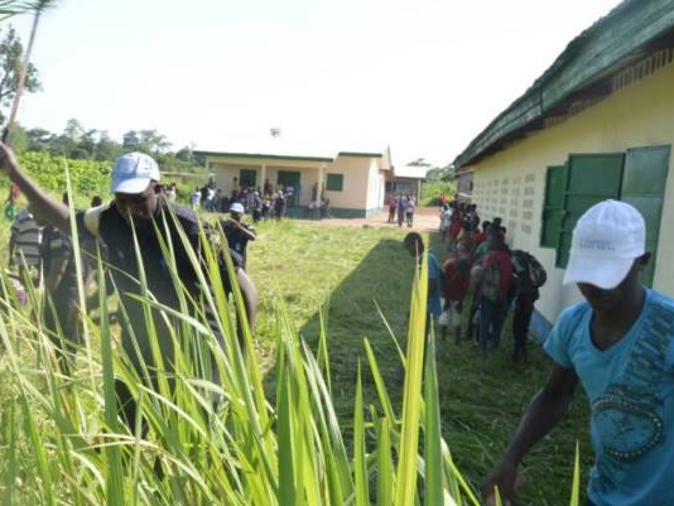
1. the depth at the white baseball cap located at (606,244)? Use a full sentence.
The white baseball cap located at (606,244) is at a depth of 3.00 m.
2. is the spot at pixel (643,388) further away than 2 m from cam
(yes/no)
yes
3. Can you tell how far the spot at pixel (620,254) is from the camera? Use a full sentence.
The photo places the spot at pixel (620,254) at a depth of 2.98 m.
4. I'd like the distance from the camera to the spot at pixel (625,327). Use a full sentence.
The distance between the camera and the spot at pixel (625,327) comes out to 3.09 m.
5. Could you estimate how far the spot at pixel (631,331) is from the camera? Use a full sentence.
From where the picture was taken, the spot at pixel (631,331) is about 3.06 m away.
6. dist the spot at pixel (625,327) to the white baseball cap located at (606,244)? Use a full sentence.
A straight line from the spot at pixel (625,327) to the white baseball cap located at (606,244) would be 0.26 m long.
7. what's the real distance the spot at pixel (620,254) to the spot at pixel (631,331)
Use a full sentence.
The spot at pixel (620,254) and the spot at pixel (631,331) sit about 0.23 m from each other.
